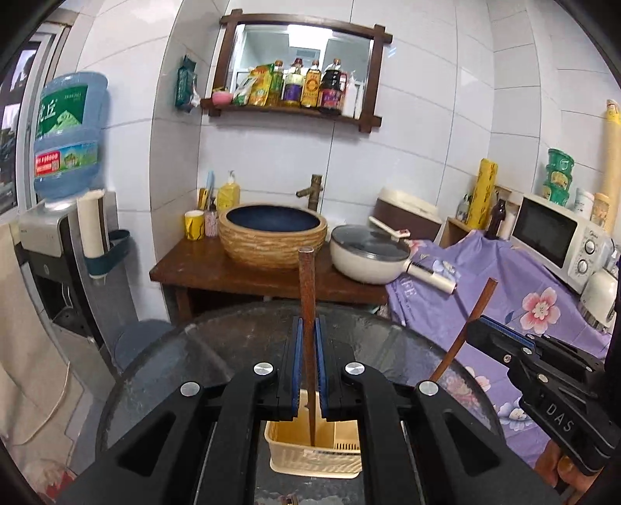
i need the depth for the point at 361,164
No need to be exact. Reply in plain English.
From the viewpoint of this photo, the point at 361,164 is 101 cm away.
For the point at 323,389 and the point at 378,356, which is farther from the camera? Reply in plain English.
Seen from the camera, of the point at 323,389 and the point at 378,356 the further one is the point at 378,356.
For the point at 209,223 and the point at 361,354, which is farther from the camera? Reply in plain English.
From the camera's viewpoint, the farther of the point at 209,223 and the point at 361,354 is the point at 209,223.
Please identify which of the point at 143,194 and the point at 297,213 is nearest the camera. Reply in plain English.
From the camera's viewpoint, the closer of the point at 143,194 and the point at 297,213 is the point at 143,194.
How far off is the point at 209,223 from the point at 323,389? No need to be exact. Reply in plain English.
From the point at 323,389 to the point at 209,223 it is 98 cm.
